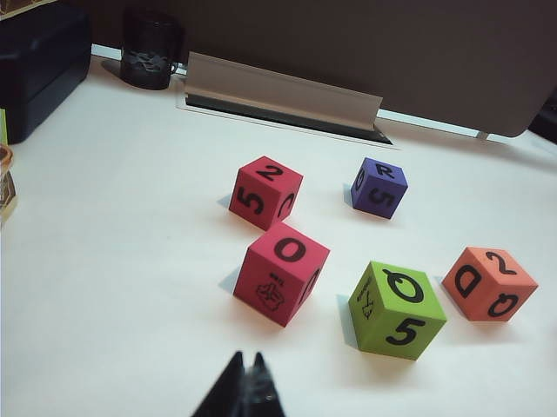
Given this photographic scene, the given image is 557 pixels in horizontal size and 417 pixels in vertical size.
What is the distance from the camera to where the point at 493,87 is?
2.798 ft

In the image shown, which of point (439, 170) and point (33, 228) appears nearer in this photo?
point (33, 228)

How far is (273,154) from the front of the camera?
553 millimetres

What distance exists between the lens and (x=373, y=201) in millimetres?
483

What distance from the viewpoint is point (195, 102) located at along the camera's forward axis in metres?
0.62

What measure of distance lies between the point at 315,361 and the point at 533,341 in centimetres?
23.5

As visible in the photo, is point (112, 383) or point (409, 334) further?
point (409, 334)

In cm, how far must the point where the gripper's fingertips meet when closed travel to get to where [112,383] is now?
18.0

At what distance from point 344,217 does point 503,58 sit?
23.64 inches

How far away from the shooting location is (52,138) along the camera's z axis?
1.397ft

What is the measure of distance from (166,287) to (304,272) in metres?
0.11

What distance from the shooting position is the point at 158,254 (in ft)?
1.09

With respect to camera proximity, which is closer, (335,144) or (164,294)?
(164,294)

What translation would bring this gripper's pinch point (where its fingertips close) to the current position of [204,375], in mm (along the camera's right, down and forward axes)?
(-43, 69, 160)

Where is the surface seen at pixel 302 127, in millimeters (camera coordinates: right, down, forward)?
(28, -140, 671)

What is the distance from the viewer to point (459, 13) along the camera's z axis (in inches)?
28.89

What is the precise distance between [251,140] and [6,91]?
0.959 ft

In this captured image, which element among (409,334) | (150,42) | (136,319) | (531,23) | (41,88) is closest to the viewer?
(136,319)

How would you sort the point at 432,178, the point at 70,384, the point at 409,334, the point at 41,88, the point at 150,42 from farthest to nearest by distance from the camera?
the point at 432,178, the point at 150,42, the point at 41,88, the point at 409,334, the point at 70,384

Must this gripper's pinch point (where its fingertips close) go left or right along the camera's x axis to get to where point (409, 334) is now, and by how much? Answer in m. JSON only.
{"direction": "right", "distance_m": 0.102}

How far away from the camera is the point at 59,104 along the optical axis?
489mm

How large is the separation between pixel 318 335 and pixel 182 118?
1.253ft

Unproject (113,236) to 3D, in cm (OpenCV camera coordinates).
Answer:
(-14.5, 2.3, 33.3)

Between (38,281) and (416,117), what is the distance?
2.790 ft

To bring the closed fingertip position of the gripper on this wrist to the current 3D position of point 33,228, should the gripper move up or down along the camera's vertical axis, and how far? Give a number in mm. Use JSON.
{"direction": "up", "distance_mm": 23}

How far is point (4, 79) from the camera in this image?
355 mm

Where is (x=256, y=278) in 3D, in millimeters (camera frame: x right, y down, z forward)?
(-23, 52, 299)
